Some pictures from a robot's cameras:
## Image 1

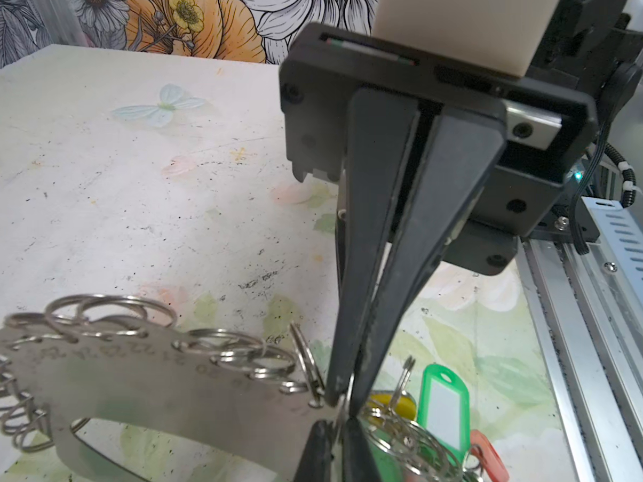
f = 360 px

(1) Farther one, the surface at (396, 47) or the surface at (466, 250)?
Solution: the surface at (466, 250)
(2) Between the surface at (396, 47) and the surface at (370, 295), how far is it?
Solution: about 3.1 in
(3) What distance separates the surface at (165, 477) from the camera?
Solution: about 7.9 in
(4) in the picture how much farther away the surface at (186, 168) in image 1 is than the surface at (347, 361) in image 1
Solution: about 12.4 in
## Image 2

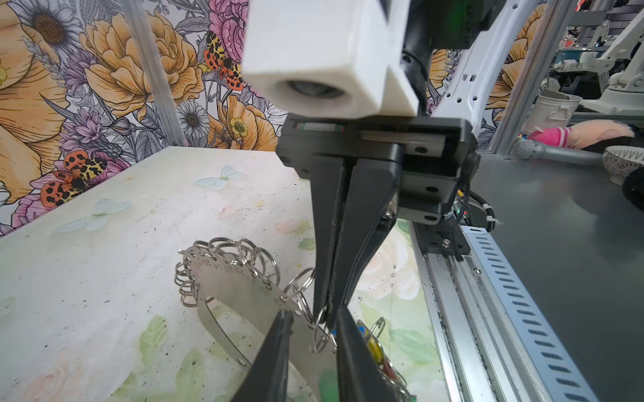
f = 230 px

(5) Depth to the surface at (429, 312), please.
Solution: about 10.8 in
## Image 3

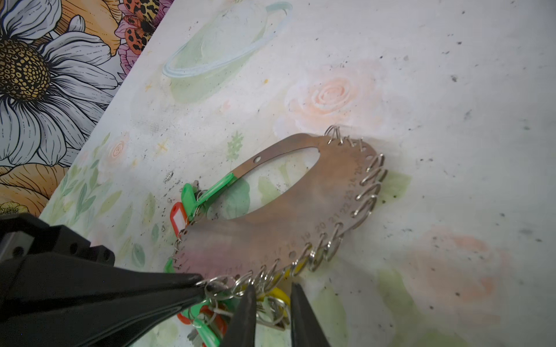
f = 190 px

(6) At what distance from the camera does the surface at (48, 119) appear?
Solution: about 17.3 in
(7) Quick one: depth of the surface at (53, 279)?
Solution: about 3.6 in
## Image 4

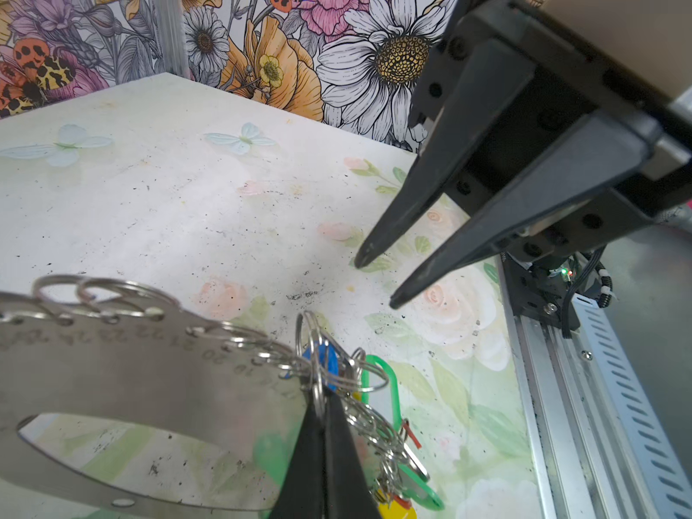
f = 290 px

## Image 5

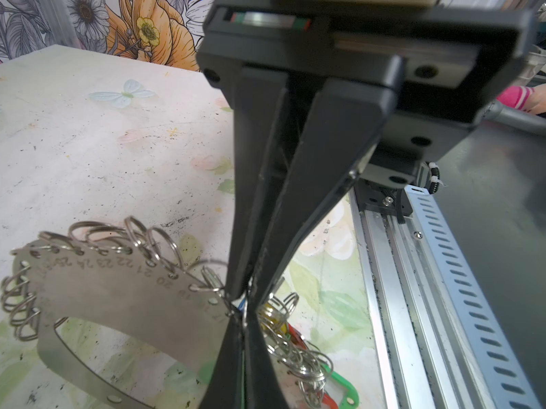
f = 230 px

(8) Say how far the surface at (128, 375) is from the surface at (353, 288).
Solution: about 8.3 in
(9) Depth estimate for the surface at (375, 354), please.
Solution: about 8.5 in
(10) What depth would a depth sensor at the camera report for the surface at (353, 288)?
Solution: about 9.9 in
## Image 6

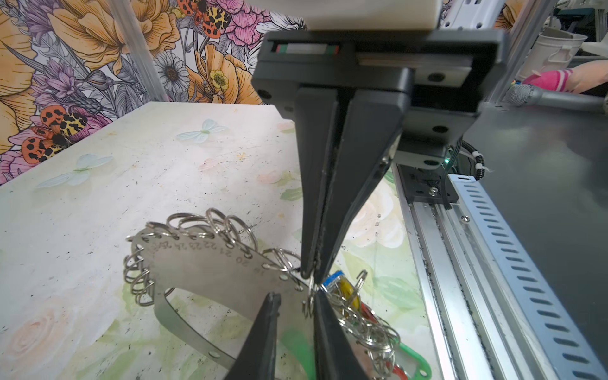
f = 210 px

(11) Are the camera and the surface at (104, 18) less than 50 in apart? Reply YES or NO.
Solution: YES
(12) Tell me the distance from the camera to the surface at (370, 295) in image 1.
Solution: about 3.5 in
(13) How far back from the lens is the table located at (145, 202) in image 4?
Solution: about 12.9 in
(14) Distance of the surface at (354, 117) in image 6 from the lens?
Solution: about 3.2 in
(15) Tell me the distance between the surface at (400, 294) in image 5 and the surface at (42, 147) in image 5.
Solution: about 19.1 in
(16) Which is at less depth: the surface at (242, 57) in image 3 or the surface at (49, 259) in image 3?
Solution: the surface at (49, 259) in image 3
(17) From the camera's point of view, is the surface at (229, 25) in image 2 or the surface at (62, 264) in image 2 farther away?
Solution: the surface at (229, 25) in image 2
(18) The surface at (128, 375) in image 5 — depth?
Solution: about 6.4 in
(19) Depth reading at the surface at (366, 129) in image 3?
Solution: about 6.2 in
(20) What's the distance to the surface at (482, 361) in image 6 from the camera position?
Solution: about 7.2 in
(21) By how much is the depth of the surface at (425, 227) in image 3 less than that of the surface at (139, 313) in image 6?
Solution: 4.0 in
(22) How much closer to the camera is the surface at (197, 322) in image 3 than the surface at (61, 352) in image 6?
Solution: 2.7 in
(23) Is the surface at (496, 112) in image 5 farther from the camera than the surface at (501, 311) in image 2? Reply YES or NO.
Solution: YES
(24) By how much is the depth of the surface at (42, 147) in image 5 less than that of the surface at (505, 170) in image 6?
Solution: 2.9 in
